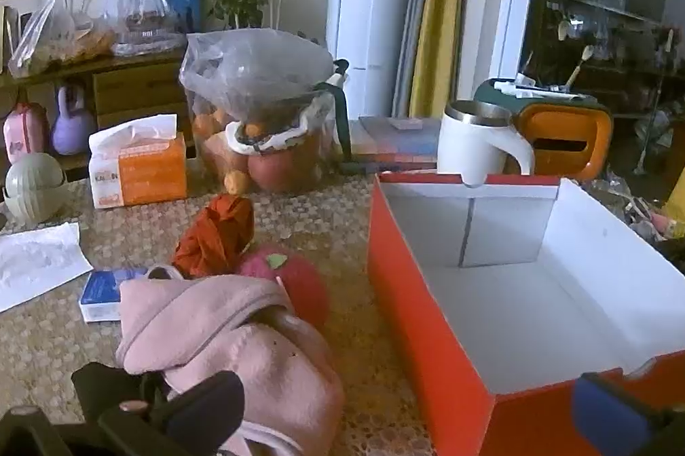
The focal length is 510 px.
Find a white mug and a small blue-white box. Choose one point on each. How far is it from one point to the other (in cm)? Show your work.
White mug: pixel (481, 146), depth ≈ 62.6 cm
Small blue-white box: pixel (101, 296), depth ≈ 39.3 cm
Offset in the image plane ≈ 40.6 cm
Depth offset = 62.6 - 39.3 = 23.3 cm
Total distance = √(offset in the image plane² + depth offset²) = √(40.6² + 23.3²) = 46.8 cm
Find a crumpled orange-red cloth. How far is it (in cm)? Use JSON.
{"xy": [216, 235], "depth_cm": 36.8}
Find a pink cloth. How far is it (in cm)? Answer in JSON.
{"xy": [233, 347], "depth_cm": 29.0}
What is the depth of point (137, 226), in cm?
54.9
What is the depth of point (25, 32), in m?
1.150
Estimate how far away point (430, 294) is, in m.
0.317
